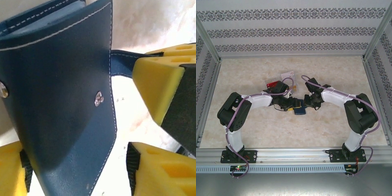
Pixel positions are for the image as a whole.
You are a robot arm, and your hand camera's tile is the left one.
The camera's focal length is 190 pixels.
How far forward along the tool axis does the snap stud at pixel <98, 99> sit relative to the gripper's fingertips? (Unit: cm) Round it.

Still 2 cm.

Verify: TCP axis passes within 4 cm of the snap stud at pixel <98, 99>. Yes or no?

Yes.

